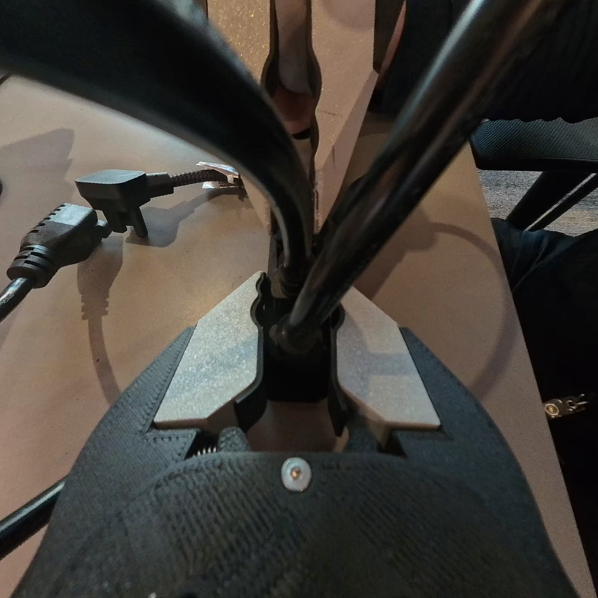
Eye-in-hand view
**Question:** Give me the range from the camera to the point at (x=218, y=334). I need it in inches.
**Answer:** Approximately 3.5 inches

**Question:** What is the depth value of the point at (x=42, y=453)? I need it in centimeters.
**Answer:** Approximately 14.0 centimeters

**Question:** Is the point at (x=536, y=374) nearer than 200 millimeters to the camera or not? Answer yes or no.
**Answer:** No

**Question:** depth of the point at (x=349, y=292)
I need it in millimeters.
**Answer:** Approximately 115 millimeters

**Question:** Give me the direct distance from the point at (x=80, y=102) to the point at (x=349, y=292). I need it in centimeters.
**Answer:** Approximately 34.2 centimeters

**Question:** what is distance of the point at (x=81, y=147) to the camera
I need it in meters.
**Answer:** Approximately 0.229 meters

